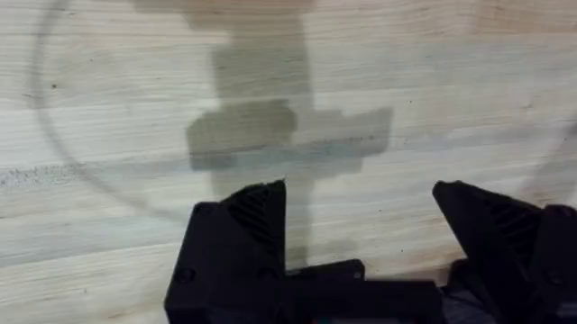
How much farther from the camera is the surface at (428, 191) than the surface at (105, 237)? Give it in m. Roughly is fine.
about 0.07 meters
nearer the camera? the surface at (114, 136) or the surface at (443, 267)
the surface at (114, 136)
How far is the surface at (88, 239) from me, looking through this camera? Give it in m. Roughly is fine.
about 0.30 meters
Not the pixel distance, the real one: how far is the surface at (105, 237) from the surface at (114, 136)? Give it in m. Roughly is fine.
about 0.10 meters
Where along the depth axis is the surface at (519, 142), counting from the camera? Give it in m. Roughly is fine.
about 0.37 meters
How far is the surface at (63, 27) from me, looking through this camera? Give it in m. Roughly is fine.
about 0.23 meters
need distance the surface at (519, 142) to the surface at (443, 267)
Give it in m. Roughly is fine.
about 0.18 meters
